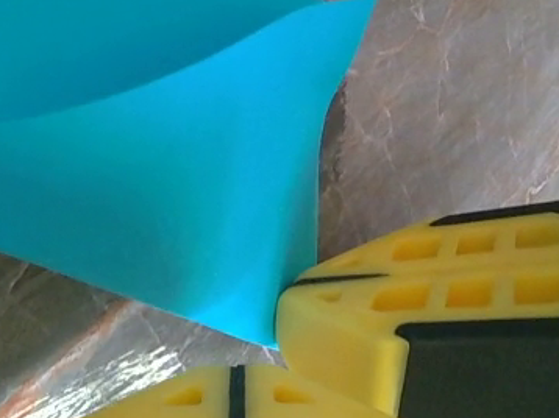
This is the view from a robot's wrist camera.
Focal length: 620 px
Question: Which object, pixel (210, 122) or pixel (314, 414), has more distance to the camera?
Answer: Pixel (210, 122)

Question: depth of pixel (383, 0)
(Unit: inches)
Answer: 5.0 inches

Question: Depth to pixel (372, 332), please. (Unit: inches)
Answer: 4.2 inches

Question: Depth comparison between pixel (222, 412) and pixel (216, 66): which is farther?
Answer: Pixel (216, 66)

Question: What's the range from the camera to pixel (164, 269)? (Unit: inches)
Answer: 4.2 inches

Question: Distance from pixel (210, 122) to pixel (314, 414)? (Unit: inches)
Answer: 1.9 inches

